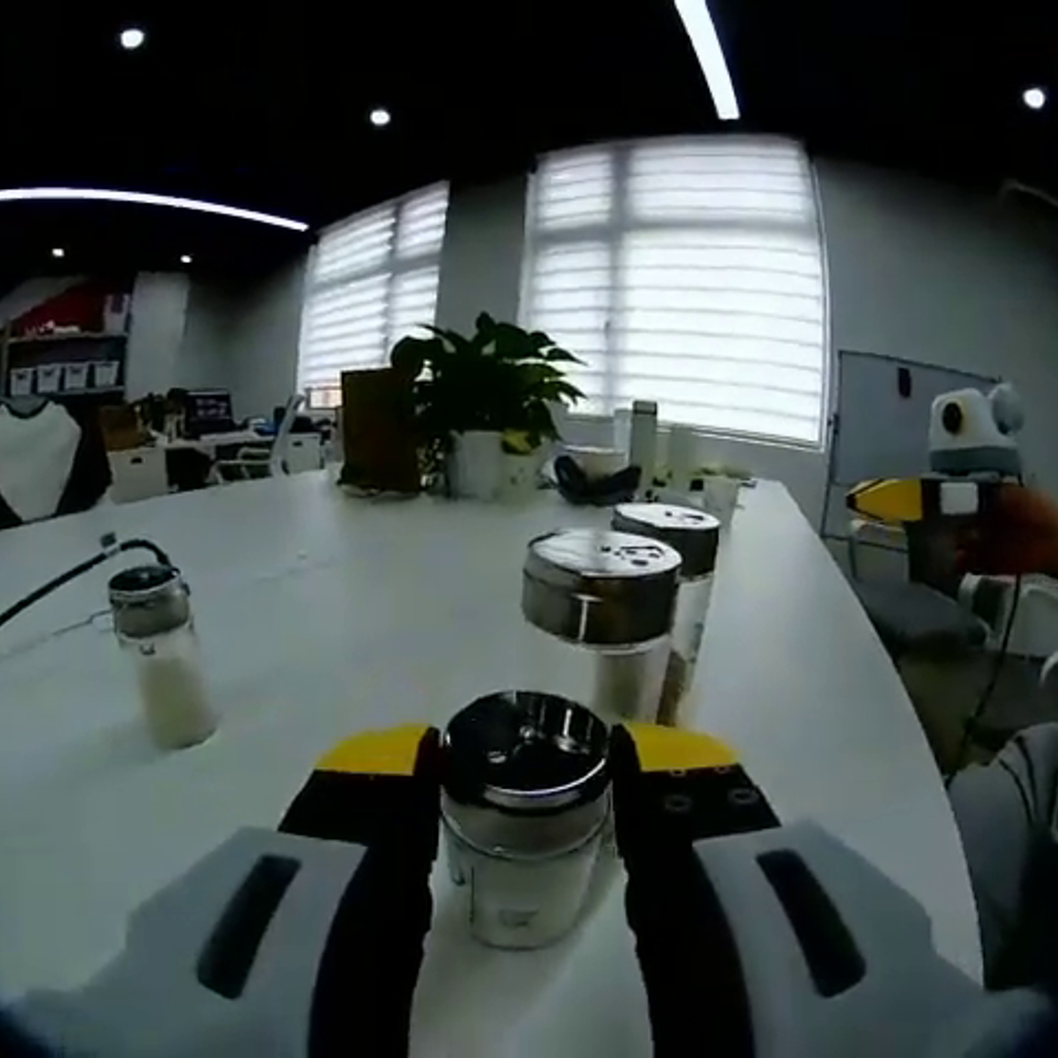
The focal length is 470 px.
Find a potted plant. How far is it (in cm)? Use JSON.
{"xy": [488, 386], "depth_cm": 85.7}
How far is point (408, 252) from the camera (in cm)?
294.3
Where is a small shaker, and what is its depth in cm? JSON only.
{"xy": [527, 750], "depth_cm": 10.0}
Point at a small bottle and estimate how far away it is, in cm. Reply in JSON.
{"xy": [150, 605], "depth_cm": 15.7}
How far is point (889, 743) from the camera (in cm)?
19.6
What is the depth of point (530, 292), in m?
2.51
